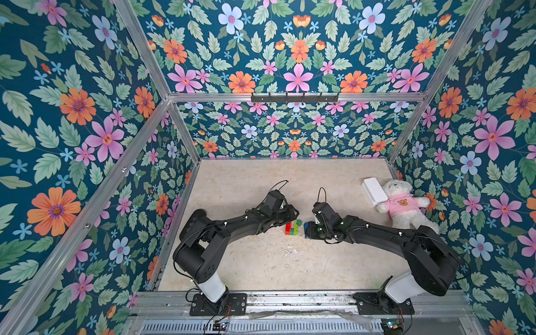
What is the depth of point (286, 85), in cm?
92.1
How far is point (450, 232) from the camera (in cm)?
84.3
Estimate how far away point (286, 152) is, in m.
1.234
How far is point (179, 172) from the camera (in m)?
1.096
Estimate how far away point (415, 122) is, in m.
1.039
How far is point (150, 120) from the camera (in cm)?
82.7
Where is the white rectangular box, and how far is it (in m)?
(374, 191), 1.025 m
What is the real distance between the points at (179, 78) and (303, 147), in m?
0.701
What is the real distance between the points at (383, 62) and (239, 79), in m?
0.611
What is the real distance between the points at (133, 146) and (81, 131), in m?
0.162
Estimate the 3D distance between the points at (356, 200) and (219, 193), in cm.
71.4
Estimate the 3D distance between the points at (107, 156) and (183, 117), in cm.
45.7
